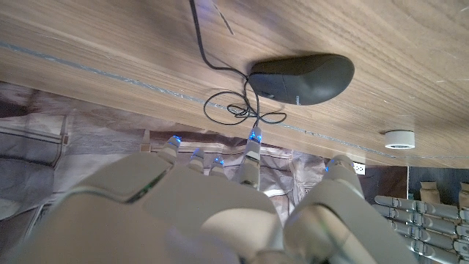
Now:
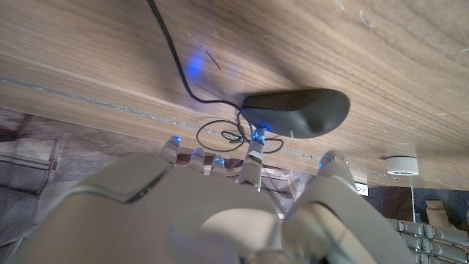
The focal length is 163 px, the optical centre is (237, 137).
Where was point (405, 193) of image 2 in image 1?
[401, 173]
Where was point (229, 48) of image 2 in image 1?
[243, 9]
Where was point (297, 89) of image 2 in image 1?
[305, 54]
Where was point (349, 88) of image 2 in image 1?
[355, 53]
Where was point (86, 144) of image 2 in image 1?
[95, 120]
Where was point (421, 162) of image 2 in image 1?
[418, 137]
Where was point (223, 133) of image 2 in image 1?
[228, 108]
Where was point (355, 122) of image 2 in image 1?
[357, 91]
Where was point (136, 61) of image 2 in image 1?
[151, 26]
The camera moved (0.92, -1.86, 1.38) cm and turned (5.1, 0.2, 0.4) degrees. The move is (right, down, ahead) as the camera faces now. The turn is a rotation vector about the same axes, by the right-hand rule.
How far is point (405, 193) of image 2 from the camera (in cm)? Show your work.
In image 1: (401, 173)
Lens distortion: small
Corrected for the turn = (401, 173) rotated by (-5.1, -0.2, -0.4) degrees = (404, 187)
Shift in y = 187 - 193 = -6 px, too small to triangulate
Depth by eye ≈ 78.0 cm
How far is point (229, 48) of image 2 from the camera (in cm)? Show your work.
In image 1: (243, 9)
Lens distortion: small, but non-square pixels can throw off triangulation
Depth by eye ≈ 11.6 cm
